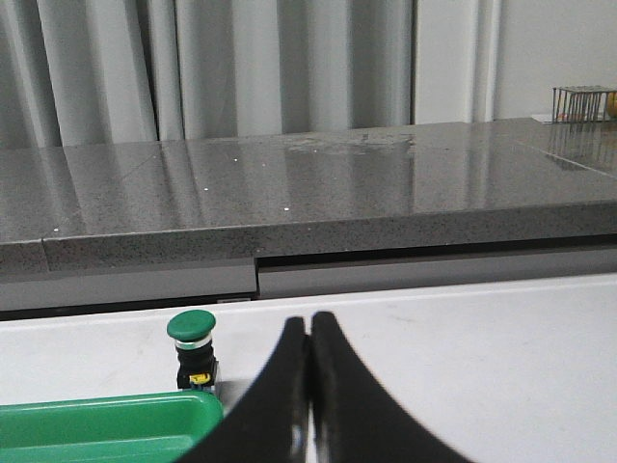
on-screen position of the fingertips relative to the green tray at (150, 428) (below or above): above
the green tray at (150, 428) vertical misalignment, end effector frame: down 21 centimetres
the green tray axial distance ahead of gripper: 19 centimetres
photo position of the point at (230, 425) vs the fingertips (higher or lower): lower
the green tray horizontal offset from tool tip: left 12 centimetres
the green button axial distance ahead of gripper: 23 centimetres
